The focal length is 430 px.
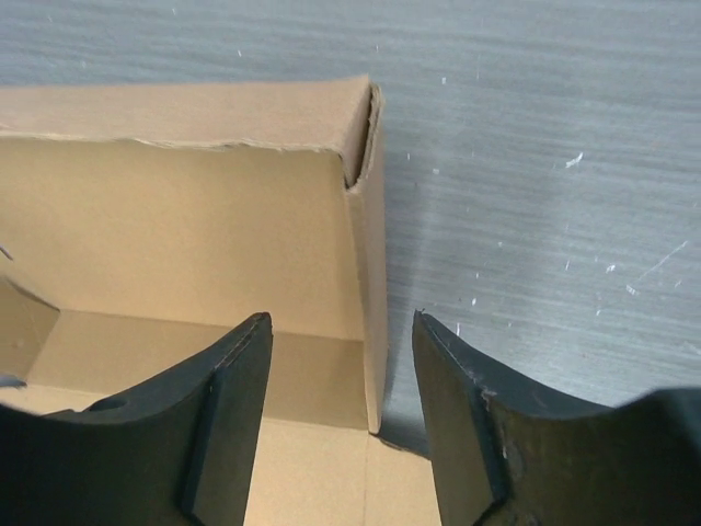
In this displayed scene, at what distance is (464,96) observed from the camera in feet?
0.957

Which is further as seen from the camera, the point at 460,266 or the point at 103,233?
the point at 460,266

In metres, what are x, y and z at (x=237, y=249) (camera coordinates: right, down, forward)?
(-0.060, -0.010, 0.240)

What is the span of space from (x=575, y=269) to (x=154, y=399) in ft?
0.877

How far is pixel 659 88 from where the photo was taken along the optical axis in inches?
10.63

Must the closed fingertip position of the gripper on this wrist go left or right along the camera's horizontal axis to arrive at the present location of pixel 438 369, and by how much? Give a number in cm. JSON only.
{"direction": "right", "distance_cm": 2.6}

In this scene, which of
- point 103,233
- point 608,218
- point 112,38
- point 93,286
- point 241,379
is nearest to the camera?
point 241,379

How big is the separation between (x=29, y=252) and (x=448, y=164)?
0.283m

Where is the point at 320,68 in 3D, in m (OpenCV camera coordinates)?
(-0.018, -0.145, 0.312)

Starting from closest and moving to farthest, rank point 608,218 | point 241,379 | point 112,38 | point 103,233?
point 241,379 → point 103,233 → point 608,218 → point 112,38

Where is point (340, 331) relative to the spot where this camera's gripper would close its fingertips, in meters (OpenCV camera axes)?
(-0.001, 0.025, 0.141)

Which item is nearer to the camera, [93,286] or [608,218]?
[608,218]

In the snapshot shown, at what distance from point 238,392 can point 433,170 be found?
227 millimetres

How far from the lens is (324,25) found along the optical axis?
1.027 feet

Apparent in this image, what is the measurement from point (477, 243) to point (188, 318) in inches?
8.23

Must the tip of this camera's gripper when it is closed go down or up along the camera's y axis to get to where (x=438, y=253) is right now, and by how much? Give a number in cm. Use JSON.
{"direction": "up", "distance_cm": 2.7}

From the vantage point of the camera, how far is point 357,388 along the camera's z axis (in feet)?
0.922

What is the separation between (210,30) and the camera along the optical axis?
33.0 cm

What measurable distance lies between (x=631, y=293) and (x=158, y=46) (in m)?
0.385

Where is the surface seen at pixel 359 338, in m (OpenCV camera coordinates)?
(0.010, 0.047, 0.292)

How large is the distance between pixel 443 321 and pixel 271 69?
0.221 m

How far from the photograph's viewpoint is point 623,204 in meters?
0.269

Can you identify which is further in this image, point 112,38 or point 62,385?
point 112,38

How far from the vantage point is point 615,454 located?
0.043 m

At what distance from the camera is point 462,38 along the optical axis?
29.4 centimetres

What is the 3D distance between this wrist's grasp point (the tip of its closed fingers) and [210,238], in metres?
0.117

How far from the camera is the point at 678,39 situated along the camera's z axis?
27.0 centimetres
